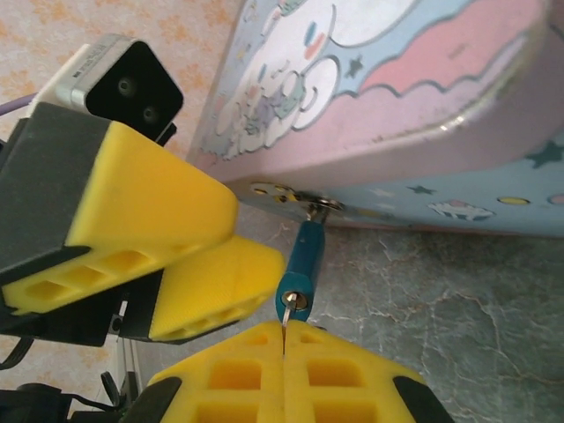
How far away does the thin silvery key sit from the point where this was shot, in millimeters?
102

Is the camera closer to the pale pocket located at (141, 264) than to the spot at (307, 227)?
Not in the image.

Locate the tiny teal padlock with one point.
(300, 256)

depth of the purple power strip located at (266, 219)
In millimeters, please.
Not found.

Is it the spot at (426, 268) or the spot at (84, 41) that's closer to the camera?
spot at (426, 268)

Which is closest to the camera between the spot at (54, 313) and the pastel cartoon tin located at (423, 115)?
pastel cartoon tin located at (423, 115)

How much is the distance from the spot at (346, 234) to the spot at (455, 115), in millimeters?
128

